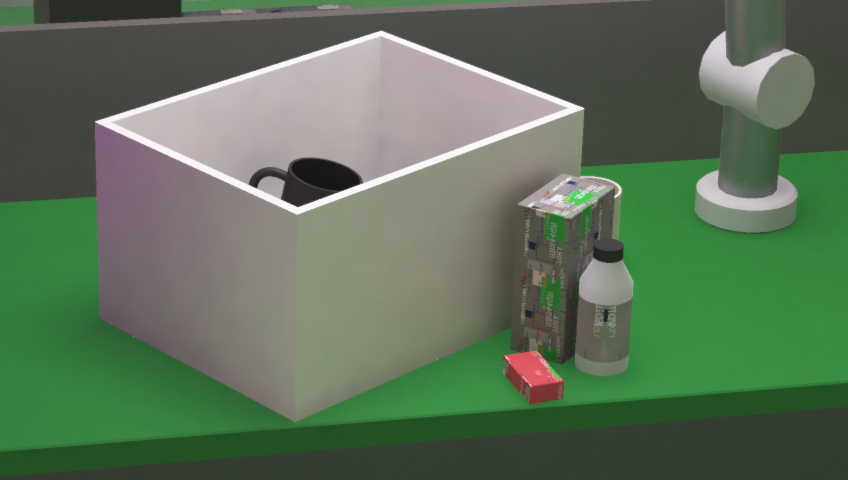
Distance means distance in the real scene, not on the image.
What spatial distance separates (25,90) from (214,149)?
1.375 ft

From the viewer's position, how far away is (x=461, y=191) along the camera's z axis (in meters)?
2.630

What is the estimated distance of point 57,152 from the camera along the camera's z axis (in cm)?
314.8

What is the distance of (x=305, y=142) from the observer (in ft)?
9.427

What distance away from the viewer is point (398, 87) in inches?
114.51

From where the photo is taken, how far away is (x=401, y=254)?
102.18 inches

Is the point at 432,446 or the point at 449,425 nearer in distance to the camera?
the point at 449,425

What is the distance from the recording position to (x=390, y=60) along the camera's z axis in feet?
9.533

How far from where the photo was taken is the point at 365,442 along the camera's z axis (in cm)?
257.9

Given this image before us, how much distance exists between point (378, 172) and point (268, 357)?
1.516 feet

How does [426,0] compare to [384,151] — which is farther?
[426,0]

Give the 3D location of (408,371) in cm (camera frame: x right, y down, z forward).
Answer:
(-1.6, 13.2, 266.1)

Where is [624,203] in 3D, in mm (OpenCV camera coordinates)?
(231, -42, 3056)

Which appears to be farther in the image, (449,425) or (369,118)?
(369,118)

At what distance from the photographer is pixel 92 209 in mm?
2999

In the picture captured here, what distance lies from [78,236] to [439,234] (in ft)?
1.643

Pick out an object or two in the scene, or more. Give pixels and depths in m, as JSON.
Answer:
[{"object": "bottle", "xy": [604, 312], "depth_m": 2.637}]

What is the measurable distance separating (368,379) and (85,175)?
0.684 metres
